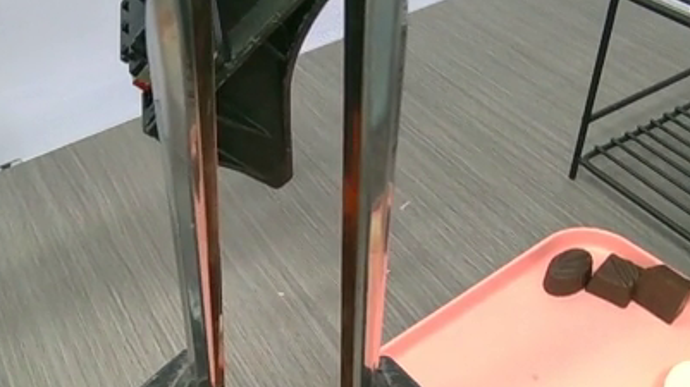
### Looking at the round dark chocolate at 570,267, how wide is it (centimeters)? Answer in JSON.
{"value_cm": 2.7}

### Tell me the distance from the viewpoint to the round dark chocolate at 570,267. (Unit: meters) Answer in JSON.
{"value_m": 0.416}

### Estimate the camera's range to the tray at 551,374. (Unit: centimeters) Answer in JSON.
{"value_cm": 38.3}

